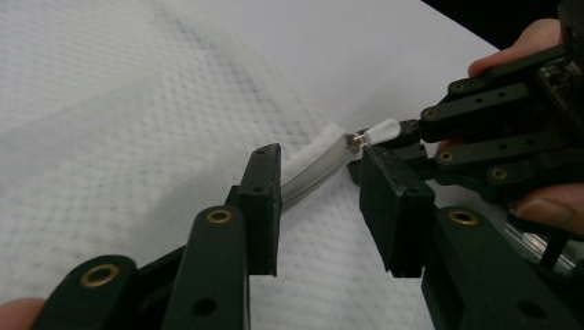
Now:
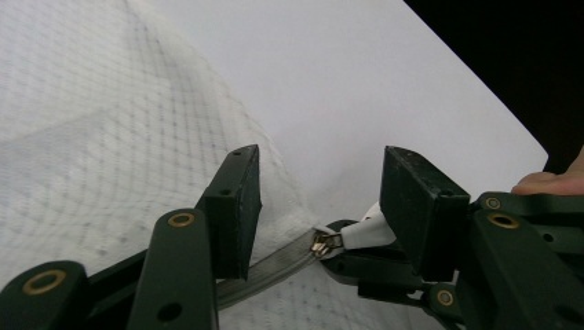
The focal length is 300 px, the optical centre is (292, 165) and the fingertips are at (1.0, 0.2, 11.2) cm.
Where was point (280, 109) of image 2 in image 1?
[300, 61]
